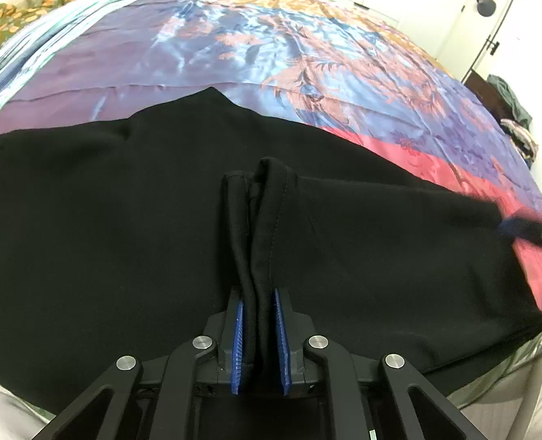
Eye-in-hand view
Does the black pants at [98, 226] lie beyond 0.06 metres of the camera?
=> Yes
